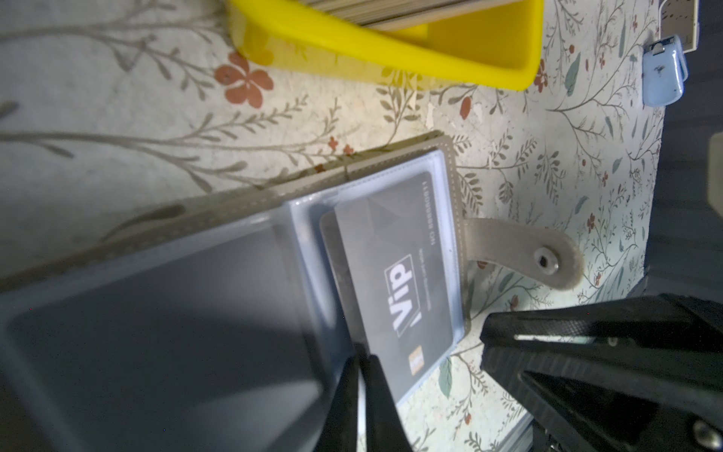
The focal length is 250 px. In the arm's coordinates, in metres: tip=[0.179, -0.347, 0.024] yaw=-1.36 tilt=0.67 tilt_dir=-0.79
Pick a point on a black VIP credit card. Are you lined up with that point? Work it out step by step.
Black VIP credit card: at (395, 274)
Going straight down, the gripper lands at: (342, 355)
Offset right in the picture ≈ 0.017 m
Offset up in the picture ≈ 0.032 m
Picture right, in the arm's axes = (cos(yaw), sin(yaw)) = (cos(-1.36), sin(-1.36)) = (0.209, -0.978)
Picture up, in the arm's axes = (-sin(yaw), cos(yaw)) = (0.978, 0.209)
Move = offset right × picture right + offset up × picture up = 0.017 × (0.209, -0.978) + 0.032 × (0.978, 0.209) = (0.035, -0.010) m
New position = tip + move = (0.179, -0.347) + (0.035, -0.010) = (0.214, -0.357) m
Distance to move = √(0.035² + (-0.010)²) = 0.036 m
Lined up (within 0.02 m)? 0.036 ≥ 0.02, so no
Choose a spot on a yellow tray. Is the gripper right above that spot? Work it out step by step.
Yellow tray: at (391, 47)
Going straight down, the gripper lands at: (342, 355)
Offset right in the picture ≈ -0.012 m, ignoring height (the point only appears right of the landing spot because of the viewpoint)
Offset up in the picture ≈ 0.089 m
Picture right, in the arm's axes = (cos(yaw), sin(yaw)) = (cos(-1.36), sin(-1.36)) = (0.209, -0.978)
Picture up, in the arm's axes = (-sin(yaw), cos(yaw)) = (0.978, 0.209)
Move = offset right × picture right + offset up × picture up = -0.012 × (0.209, -0.978) + 0.089 × (0.978, 0.209) = (0.085, 0.030) m
New position = tip + move = (0.179, -0.347) + (0.085, 0.030) = (0.264, -0.317) m
Distance to move = √(0.085² + 0.030²) = 0.090 m
Lined up (within 0.02 m)? 0.090 ≥ 0.02, so no
